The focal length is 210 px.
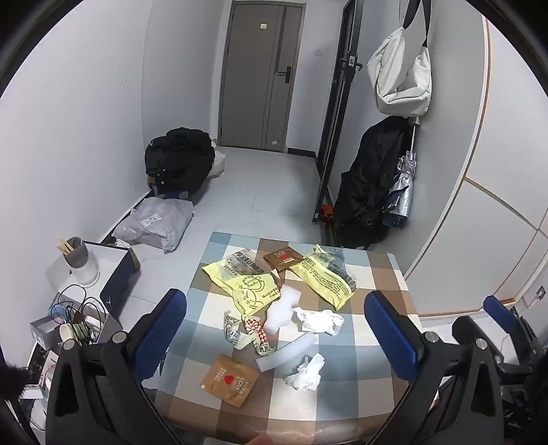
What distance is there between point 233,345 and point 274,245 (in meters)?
0.23

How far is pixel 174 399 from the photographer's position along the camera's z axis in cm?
18.6

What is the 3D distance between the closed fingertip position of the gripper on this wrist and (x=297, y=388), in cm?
18.7

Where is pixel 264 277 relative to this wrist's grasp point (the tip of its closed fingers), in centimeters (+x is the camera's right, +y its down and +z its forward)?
(-1.5, 3.8, 21.6)

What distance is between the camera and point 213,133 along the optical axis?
7.403ft

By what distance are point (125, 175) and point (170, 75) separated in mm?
817

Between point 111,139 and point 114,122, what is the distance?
0.09 meters

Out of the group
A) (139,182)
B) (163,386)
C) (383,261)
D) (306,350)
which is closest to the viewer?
(163,386)

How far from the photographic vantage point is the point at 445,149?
1.161ft

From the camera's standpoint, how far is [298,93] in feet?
6.43

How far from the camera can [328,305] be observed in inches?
13.55

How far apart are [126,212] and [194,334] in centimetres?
107.0

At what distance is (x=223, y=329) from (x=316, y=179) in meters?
1.76

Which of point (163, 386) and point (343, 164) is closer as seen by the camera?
point (163, 386)

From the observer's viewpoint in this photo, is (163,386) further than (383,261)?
No

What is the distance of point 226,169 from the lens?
5.858ft

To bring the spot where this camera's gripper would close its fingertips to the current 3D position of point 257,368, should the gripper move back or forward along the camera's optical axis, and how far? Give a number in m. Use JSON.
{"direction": "forward", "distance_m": 0.116}

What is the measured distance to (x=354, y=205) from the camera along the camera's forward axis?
0.60m

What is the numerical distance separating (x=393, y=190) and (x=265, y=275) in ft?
1.34

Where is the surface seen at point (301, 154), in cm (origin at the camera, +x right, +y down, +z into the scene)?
(33.9, -95.1, 241.3)

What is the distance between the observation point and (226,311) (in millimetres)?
309

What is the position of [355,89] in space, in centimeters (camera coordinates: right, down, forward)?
(45.8, -80.9, 91.3)

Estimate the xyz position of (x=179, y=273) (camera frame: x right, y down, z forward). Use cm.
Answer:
(-41.3, 17.6, 85.0)

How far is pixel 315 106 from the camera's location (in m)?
2.03

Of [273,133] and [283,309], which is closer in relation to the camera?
[283,309]

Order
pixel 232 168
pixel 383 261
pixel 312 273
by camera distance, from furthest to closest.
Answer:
pixel 232 168 > pixel 383 261 > pixel 312 273

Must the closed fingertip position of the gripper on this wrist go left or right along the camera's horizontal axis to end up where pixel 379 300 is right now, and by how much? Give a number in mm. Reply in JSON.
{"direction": "right", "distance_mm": 52}
